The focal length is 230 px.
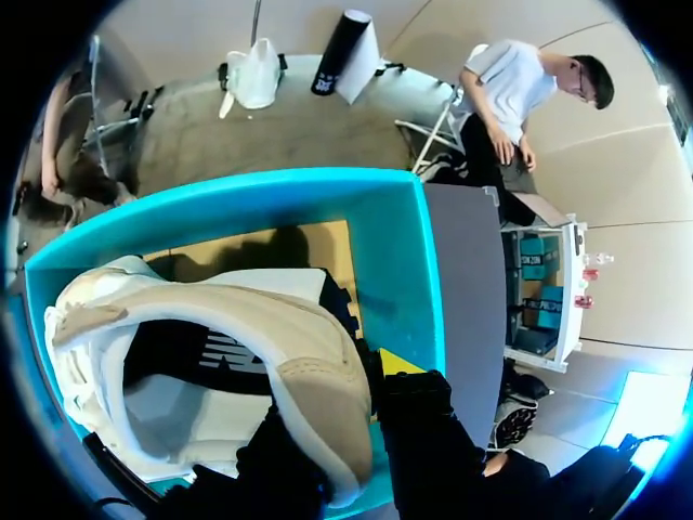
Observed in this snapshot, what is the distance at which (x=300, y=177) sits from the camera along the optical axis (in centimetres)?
11.3

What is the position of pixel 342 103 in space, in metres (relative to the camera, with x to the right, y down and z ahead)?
(-0.112, -0.942, 1.072)

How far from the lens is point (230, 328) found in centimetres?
6.7

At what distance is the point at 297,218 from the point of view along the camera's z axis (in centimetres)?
20.7

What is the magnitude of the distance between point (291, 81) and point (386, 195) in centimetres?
134.3

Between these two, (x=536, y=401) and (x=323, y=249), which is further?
(x=536, y=401)

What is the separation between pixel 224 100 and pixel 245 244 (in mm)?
1209

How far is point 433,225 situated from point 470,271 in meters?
0.109

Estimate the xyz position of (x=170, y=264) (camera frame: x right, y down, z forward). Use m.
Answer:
(-0.209, -0.002, 0.184)

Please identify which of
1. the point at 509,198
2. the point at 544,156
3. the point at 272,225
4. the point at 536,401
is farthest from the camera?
the point at 544,156

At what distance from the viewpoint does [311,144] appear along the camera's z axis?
100.3 cm

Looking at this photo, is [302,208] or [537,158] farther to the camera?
[537,158]

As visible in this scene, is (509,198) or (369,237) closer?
(369,237)

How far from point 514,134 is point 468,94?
292mm

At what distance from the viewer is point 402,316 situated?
18.3 centimetres

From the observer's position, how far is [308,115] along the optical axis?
3.267ft

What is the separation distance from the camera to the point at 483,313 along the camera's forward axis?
0.376 meters

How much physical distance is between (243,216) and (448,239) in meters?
0.294

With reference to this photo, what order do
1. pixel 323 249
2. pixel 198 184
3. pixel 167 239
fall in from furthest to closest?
pixel 323 249
pixel 167 239
pixel 198 184

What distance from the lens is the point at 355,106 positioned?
1.105 meters

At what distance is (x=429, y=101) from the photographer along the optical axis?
4.434ft

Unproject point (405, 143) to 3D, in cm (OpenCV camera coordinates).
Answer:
(26.5, -74.9, 123.1)

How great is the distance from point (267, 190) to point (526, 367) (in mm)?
1967
